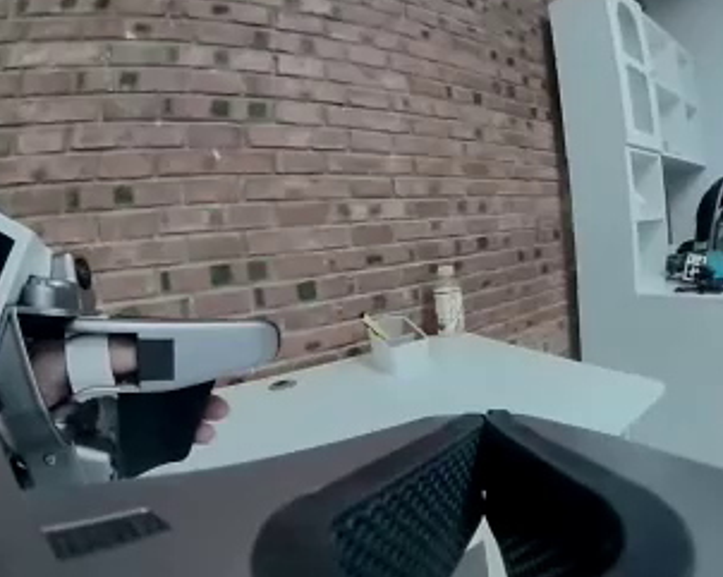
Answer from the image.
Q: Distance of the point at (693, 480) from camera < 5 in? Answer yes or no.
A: Yes
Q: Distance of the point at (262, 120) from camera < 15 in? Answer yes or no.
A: No
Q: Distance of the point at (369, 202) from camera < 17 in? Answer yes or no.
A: No
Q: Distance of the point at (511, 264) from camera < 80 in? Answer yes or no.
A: Yes
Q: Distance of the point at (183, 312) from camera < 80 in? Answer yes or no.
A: Yes
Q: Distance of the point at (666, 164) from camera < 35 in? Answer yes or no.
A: No
